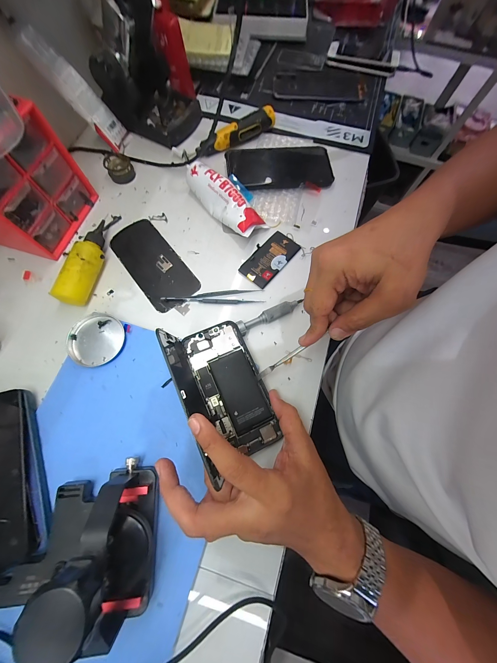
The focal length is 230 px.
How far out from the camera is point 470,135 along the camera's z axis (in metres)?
1.086

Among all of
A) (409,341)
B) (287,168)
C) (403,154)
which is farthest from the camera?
(403,154)

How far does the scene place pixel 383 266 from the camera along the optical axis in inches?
6.99

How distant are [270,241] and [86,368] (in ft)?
0.950

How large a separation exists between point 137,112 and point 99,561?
1.806 ft

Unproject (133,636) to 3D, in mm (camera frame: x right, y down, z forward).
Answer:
(-102, 269, 205)

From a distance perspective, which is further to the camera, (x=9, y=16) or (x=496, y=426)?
(x=9, y=16)

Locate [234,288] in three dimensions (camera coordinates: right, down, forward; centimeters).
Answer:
(-1.9, -5.8, 31.2)

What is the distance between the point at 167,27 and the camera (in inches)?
13.24

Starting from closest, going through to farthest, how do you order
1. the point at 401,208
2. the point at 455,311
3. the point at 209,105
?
the point at 401,208, the point at 455,311, the point at 209,105

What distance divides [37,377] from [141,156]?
391 millimetres

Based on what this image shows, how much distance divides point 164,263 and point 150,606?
0.362m

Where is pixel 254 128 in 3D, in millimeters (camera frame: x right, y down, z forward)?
(10, -336, 384)

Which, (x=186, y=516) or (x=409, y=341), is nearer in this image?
(x=186, y=516)

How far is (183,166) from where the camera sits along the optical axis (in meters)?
0.364

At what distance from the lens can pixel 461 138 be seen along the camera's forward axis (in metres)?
1.076

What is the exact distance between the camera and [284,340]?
29.6cm

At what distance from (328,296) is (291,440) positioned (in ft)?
0.465

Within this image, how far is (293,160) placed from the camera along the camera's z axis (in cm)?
37.0

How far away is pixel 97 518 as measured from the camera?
6.92 inches

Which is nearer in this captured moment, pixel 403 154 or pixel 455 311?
pixel 455 311

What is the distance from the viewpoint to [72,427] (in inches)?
10.14

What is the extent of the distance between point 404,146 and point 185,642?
1.628m
